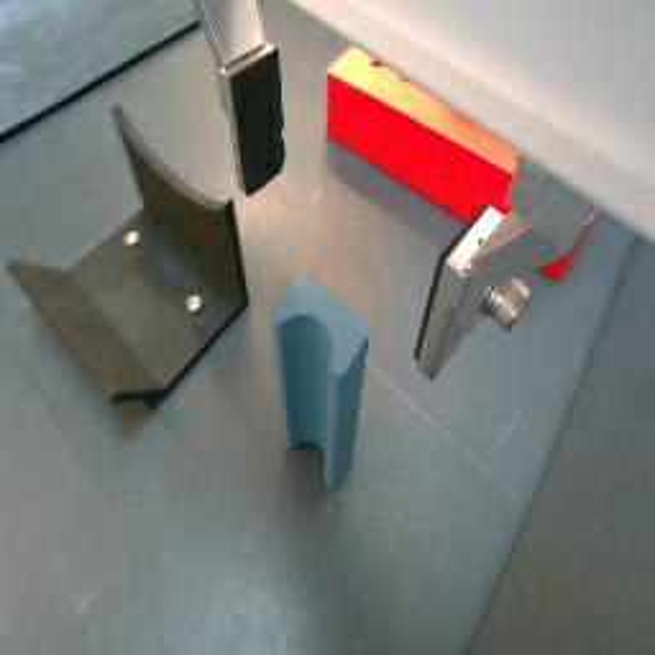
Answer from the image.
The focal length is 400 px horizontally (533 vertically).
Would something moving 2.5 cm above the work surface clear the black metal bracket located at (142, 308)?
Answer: No.
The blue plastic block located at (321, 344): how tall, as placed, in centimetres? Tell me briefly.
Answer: Its top is 10.1 cm up.
